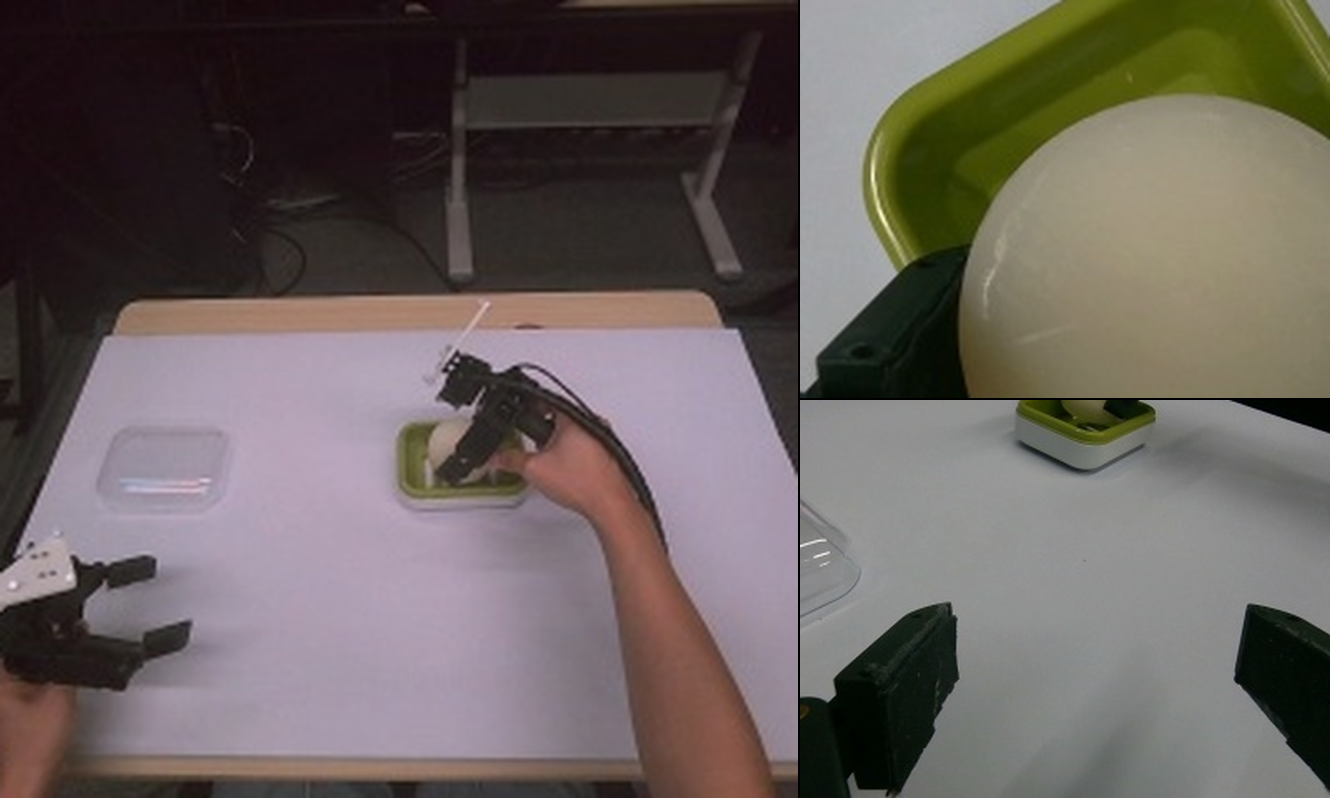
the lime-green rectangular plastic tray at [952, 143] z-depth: 12.7 centimetres
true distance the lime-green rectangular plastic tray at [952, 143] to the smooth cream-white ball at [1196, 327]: 7.5 centimetres
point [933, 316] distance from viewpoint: 7.5 centimetres
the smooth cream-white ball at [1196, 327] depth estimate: 6.8 centimetres
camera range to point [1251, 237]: 6.8 centimetres
